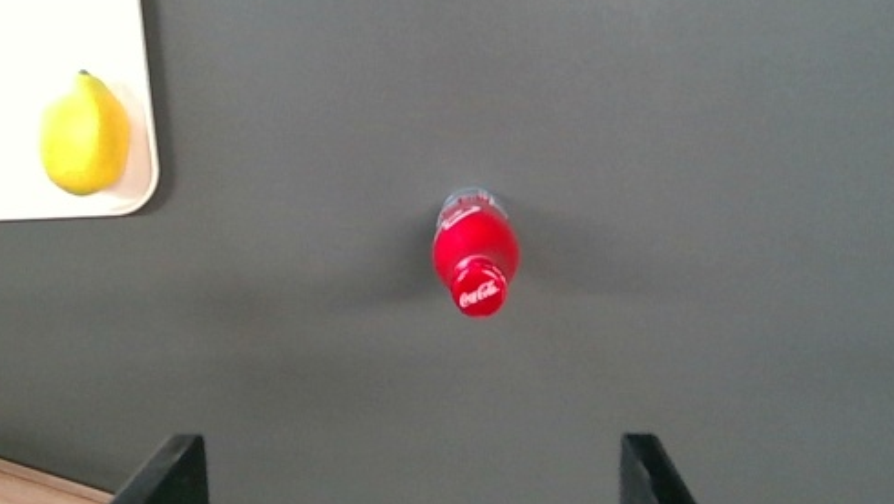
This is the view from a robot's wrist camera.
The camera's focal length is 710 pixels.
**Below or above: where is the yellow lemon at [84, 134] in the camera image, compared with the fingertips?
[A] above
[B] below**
A

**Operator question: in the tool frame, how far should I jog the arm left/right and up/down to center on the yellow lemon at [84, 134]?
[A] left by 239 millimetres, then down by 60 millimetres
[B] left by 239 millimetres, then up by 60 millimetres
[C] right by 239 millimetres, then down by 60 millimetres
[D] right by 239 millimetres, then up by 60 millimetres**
B

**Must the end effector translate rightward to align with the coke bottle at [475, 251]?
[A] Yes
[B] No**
A

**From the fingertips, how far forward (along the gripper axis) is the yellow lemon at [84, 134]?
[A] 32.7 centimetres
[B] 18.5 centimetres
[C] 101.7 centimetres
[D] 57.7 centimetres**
A

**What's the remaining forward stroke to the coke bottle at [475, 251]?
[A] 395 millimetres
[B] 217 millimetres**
B

